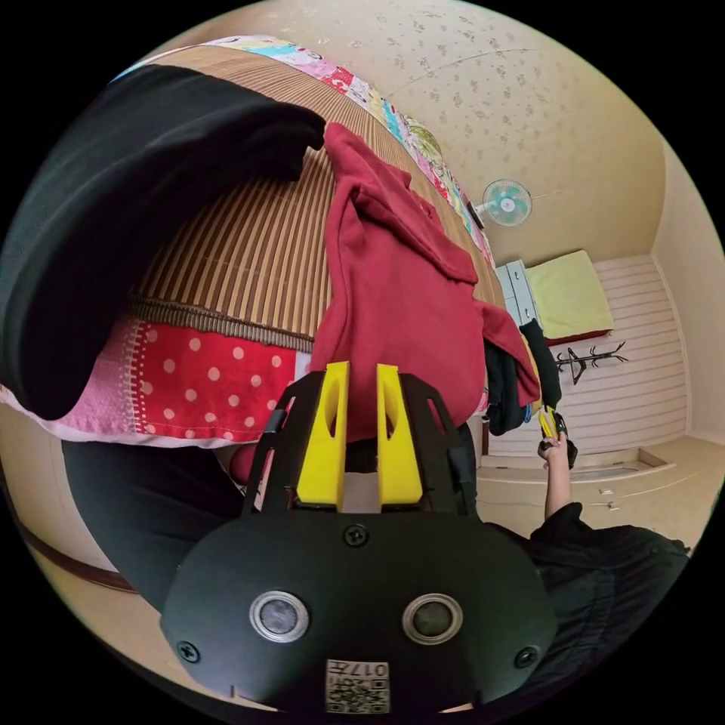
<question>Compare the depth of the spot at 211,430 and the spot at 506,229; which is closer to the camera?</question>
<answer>spot at 211,430</answer>
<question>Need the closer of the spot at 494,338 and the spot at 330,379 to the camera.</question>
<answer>spot at 330,379</answer>
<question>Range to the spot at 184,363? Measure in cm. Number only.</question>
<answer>10.0</answer>
